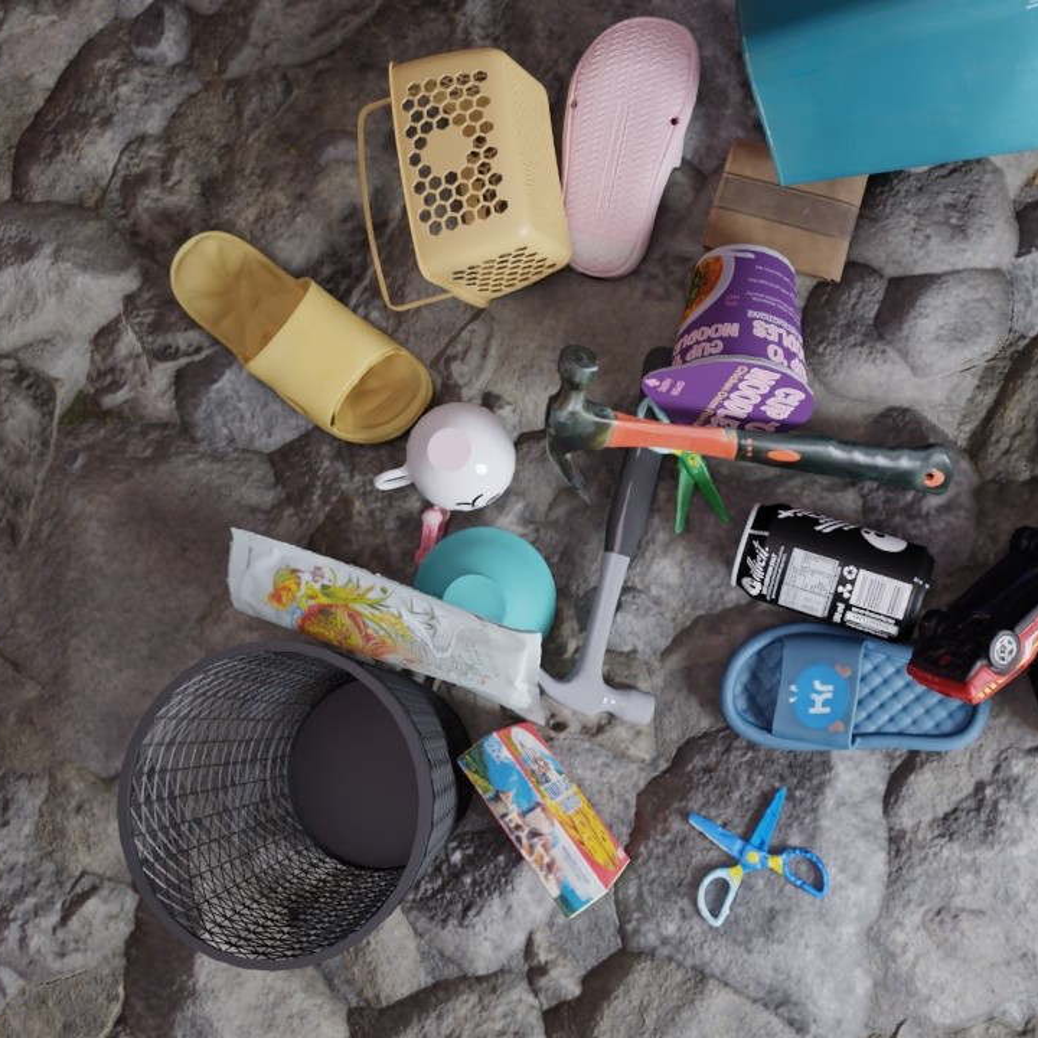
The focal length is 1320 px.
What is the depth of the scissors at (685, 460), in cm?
108.5
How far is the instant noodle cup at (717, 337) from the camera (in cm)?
105.4
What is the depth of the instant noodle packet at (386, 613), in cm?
106.2
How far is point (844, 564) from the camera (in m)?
1.006
